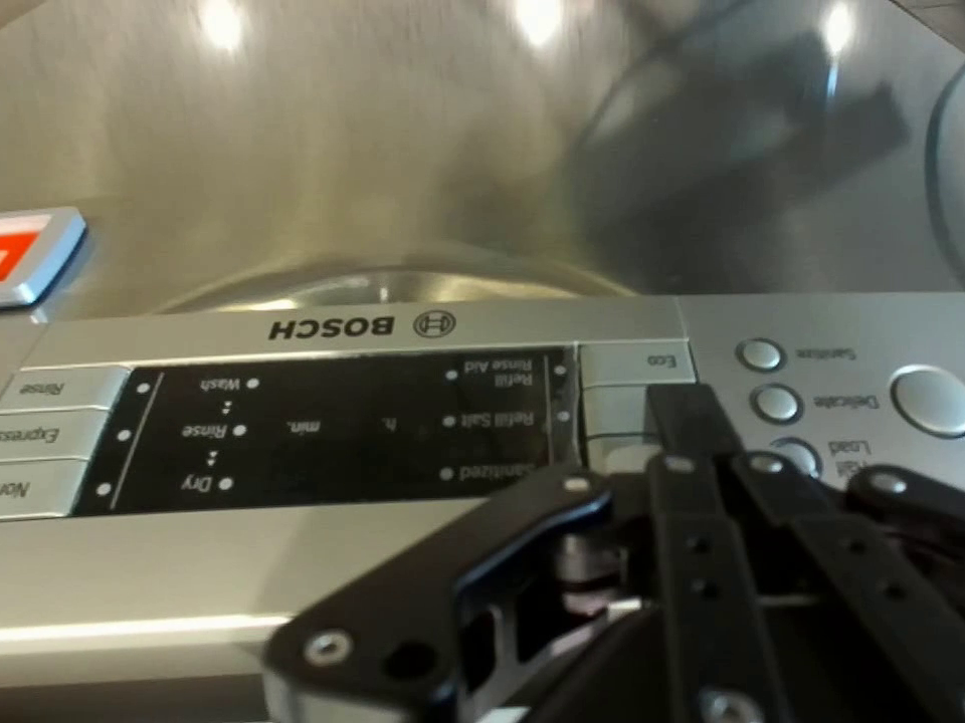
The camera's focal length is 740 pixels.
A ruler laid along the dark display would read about 4.6 inches.
